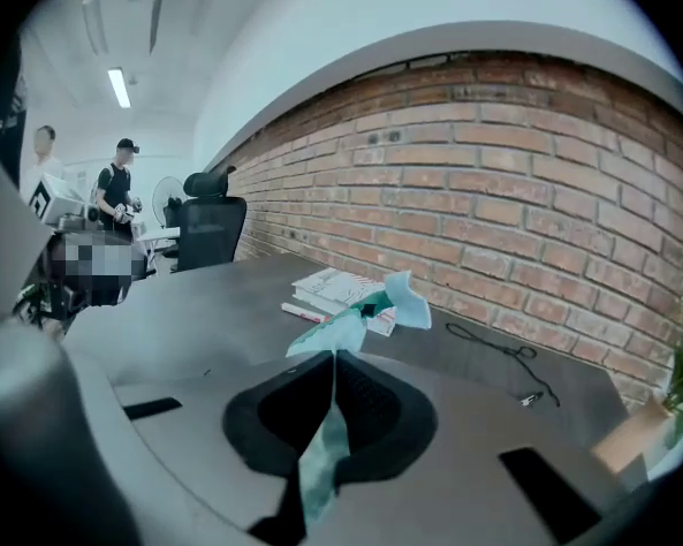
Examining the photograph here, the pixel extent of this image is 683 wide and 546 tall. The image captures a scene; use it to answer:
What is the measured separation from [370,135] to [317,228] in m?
0.387

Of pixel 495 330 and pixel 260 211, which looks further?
pixel 260 211

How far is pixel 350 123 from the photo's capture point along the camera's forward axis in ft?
1.538

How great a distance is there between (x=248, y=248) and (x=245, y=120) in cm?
86.2

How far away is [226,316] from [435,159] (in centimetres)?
60.9

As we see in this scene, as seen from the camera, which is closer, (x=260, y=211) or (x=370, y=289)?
(x=370, y=289)

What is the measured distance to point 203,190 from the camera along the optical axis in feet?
2.268

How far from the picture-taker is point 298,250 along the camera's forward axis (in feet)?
2.581

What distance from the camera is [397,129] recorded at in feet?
1.264

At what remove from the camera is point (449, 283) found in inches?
15.86

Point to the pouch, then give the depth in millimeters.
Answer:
(347, 328), 122 millimeters

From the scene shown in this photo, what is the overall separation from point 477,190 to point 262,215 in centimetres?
105.2

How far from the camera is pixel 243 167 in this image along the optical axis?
106.5 centimetres

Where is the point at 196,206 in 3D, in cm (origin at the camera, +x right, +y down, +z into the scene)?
(-77.5, -34.8, 72.6)

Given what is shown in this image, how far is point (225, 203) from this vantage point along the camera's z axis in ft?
2.334

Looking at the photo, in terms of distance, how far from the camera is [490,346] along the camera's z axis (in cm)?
29.1

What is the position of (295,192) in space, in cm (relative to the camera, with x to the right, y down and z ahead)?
(-20.8, -36.1, 72.2)

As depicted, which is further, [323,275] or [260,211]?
[260,211]
